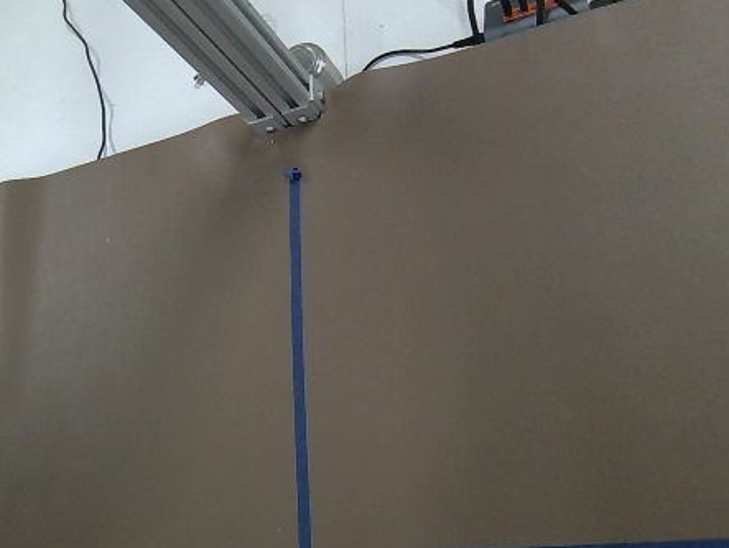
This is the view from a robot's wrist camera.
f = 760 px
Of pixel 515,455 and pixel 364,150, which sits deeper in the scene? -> pixel 364,150
